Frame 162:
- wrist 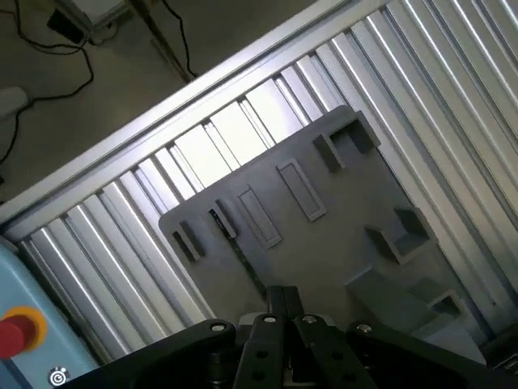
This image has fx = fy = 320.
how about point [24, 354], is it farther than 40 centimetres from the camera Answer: no
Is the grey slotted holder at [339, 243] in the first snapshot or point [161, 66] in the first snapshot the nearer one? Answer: the grey slotted holder at [339, 243] in the first snapshot
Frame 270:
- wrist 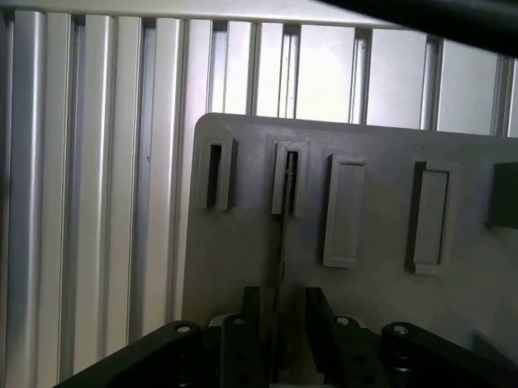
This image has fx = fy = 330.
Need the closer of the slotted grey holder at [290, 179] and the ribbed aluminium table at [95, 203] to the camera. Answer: the slotted grey holder
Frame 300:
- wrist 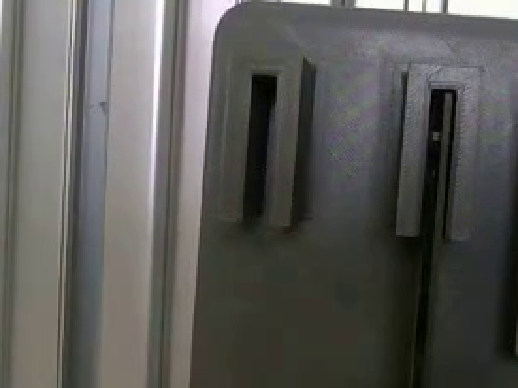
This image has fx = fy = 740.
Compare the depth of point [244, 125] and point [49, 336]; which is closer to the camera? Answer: point [244, 125]
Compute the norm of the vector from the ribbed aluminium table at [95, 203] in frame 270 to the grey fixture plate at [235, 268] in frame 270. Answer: 8.9 centimetres
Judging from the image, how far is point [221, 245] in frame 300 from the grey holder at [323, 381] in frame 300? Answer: 4.0 centimetres
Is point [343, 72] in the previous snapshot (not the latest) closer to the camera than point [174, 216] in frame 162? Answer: yes
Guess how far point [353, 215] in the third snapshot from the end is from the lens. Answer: 29.3 centimetres
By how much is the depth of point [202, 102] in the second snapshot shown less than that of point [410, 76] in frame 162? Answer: 11.8 centimetres
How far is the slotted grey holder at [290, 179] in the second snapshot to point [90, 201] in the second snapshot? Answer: 11.7 centimetres
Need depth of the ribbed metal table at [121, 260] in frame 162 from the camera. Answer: 30.0 centimetres
